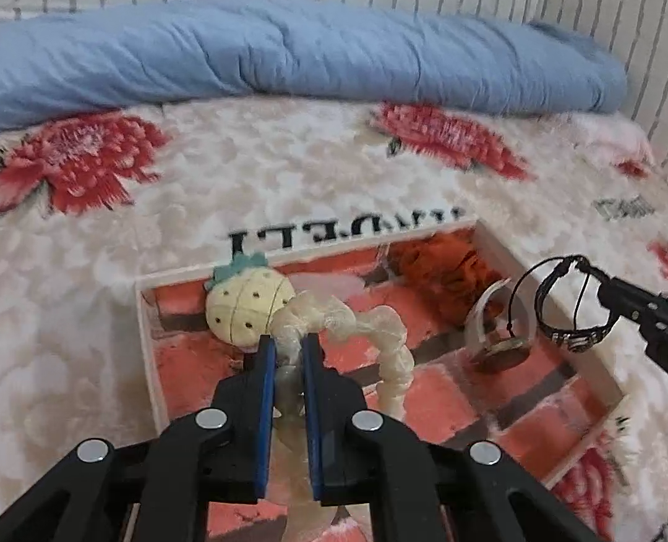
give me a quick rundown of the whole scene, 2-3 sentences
A shallow tray with a red brick-patterned base sits on a beige floral bed cover, with a few small accessories in it. Black gripper fingers reach in from the bottom, and another black tool at the right has a dark looped band at its tip. A long blue rolled-up bedding item lies across the back.

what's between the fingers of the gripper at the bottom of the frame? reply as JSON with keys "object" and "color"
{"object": "ruffled translucent loop", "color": "cream"}

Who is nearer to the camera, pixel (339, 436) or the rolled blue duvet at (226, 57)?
Pixel (339, 436).

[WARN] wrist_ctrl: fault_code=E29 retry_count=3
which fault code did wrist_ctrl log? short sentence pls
wrist_ctrl logged fault code E29.

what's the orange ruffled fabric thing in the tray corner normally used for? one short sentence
It looks like a scrunchie, which is used to tie back hair.

